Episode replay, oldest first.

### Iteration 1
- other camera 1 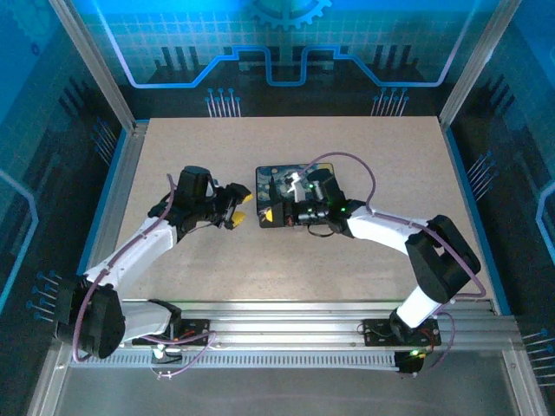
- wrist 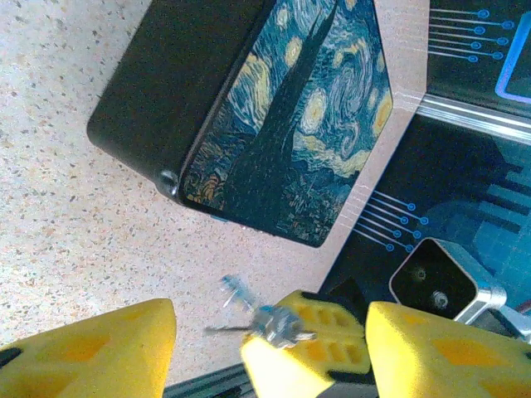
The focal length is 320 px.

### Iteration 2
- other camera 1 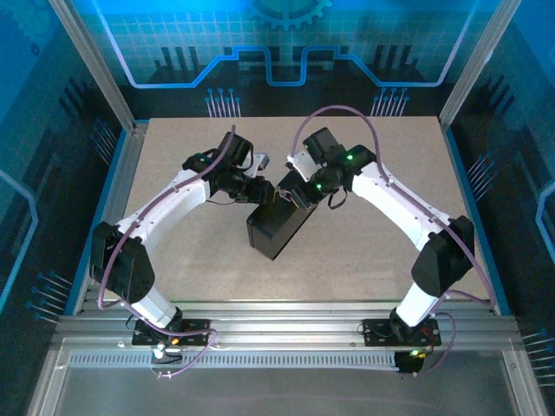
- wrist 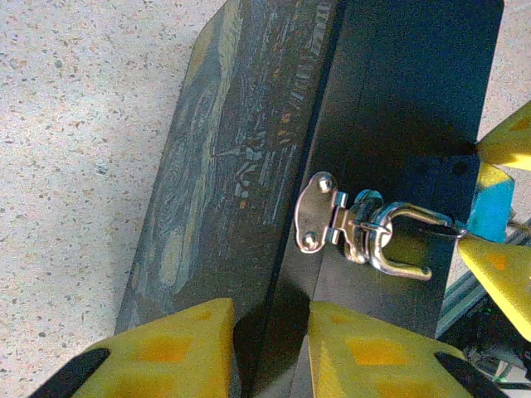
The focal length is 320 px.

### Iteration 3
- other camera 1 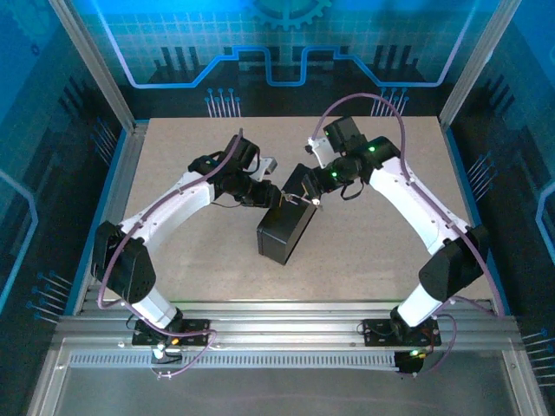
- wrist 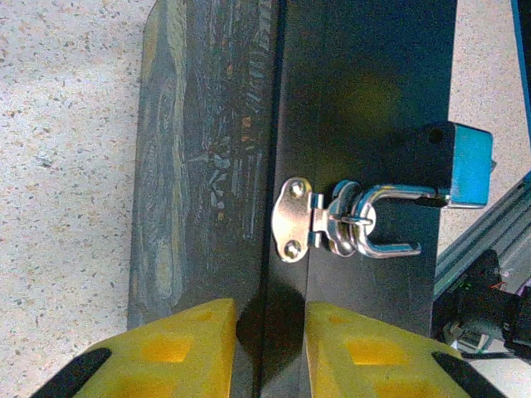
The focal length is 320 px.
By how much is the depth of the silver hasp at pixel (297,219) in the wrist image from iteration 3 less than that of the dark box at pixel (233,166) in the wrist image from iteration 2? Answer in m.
0.034 m
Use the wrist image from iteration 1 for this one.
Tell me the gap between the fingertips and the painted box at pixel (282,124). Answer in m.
0.129 m
